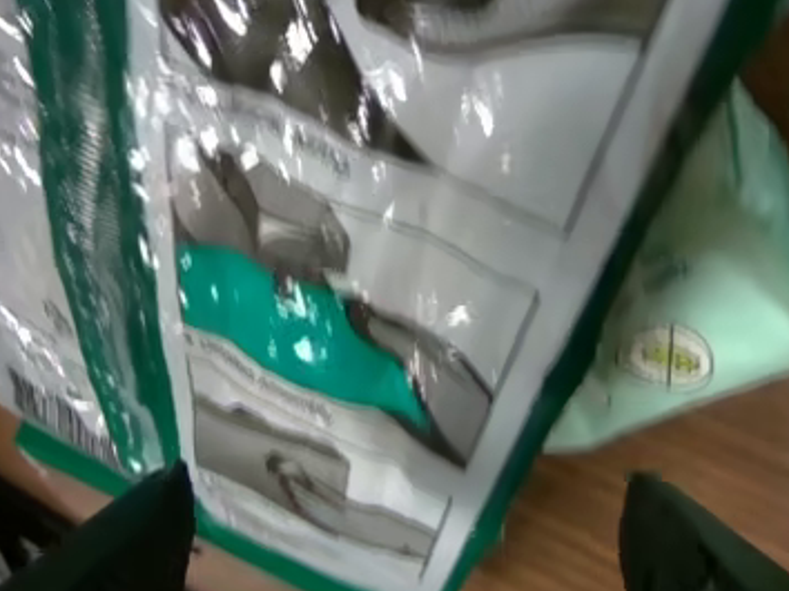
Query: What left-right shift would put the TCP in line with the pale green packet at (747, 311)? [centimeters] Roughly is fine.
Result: The TCP must translate sideways to align with the pale green packet at (747, 311), by 4 cm to the right.
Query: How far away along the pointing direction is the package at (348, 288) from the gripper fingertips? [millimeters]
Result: The along-axis distance from the fingertips to the package at (348, 288) works out to 11 mm.
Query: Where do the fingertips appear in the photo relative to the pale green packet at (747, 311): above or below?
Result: The fingertips appear below the pale green packet at (747, 311) in the photo.
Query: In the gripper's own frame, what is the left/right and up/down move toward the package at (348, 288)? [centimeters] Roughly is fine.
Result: To line the gripper up with the package at (348, 288) in its own frame, it should move 1 cm to the left and 3 cm up.
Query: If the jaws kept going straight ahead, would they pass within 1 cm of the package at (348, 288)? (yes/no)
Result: No
